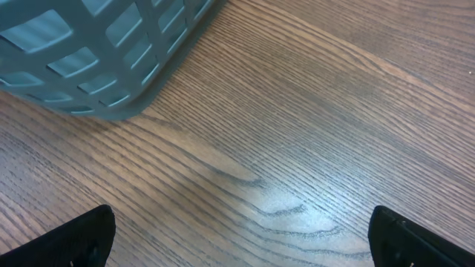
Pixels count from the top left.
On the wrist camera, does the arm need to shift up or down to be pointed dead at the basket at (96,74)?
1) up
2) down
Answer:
1)
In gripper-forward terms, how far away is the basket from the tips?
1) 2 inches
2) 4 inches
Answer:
1)
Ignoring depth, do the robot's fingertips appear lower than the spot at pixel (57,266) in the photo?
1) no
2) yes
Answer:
1)
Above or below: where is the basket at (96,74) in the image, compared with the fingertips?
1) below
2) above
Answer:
2)
